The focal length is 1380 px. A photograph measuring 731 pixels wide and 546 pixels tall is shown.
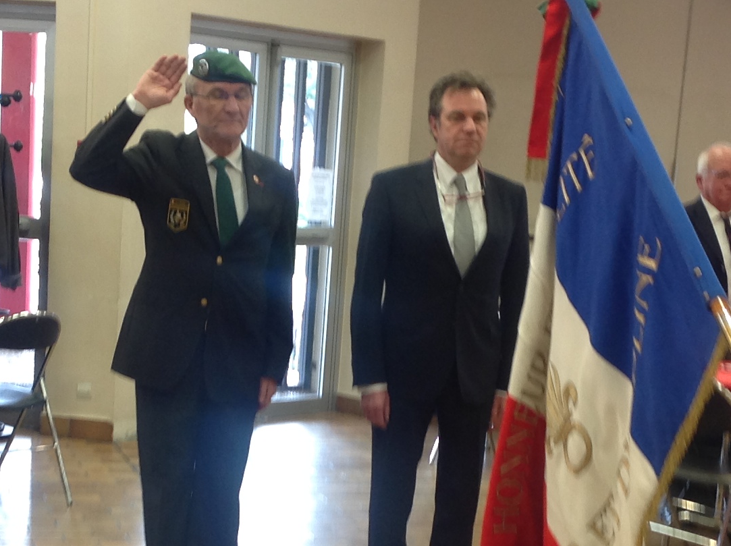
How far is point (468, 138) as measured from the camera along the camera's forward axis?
13.6 ft

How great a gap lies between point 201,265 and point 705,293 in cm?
221

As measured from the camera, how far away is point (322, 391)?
8932mm

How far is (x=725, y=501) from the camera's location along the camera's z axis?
5698mm

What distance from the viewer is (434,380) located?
4214mm

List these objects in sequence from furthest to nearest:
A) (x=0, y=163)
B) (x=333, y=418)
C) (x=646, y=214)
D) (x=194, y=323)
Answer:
1. (x=333, y=418)
2. (x=0, y=163)
3. (x=194, y=323)
4. (x=646, y=214)

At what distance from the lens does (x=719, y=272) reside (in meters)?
5.61

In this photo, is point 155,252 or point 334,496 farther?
point 334,496

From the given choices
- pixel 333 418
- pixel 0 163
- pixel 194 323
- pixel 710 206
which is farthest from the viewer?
pixel 333 418

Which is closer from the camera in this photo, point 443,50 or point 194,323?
point 194,323

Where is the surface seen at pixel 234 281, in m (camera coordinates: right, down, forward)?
(-0.38, 0.03, 4.05)

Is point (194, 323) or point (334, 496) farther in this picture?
point (334, 496)

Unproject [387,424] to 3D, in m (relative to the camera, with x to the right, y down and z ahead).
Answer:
(0.07, 0.47, 4.27)

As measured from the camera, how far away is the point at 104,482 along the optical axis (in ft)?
21.4

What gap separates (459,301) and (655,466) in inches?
83.5

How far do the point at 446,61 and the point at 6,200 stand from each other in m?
3.40

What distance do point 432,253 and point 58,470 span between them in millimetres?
3245

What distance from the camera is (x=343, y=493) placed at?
21.9ft

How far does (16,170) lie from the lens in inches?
310

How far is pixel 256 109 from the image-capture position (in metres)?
8.29

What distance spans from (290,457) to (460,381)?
3.37 metres

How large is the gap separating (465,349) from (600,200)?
1.86 metres

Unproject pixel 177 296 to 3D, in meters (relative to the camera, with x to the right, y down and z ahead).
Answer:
(-0.55, 0.07, 3.99)
